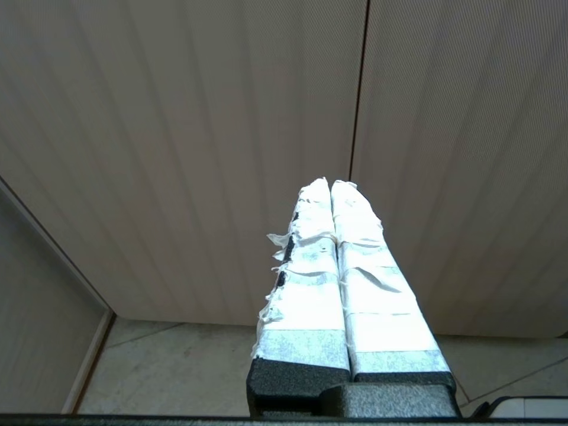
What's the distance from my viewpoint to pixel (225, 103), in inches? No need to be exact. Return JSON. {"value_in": 15}
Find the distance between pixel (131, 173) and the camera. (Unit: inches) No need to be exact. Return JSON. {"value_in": 18}
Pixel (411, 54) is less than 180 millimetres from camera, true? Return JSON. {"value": false}
